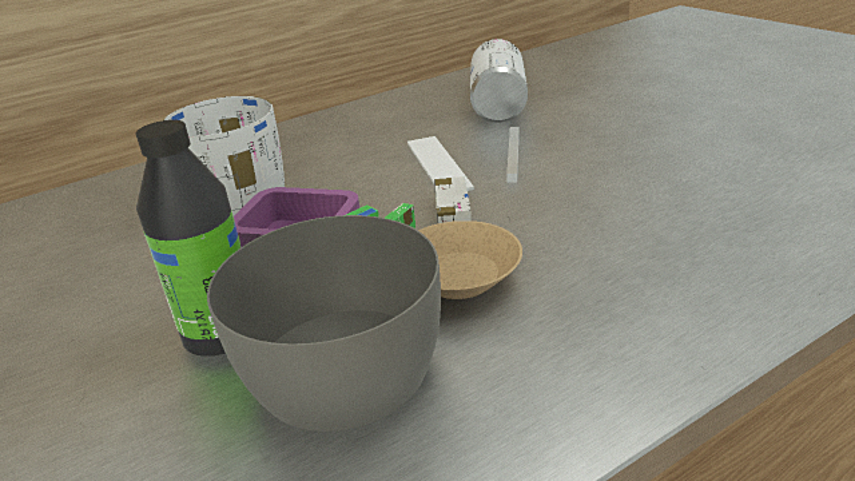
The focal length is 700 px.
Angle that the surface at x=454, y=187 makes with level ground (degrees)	0
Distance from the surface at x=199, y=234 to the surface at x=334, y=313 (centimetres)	11.7
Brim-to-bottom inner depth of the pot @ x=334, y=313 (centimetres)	7.2
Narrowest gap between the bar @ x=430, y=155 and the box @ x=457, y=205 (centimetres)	0.7
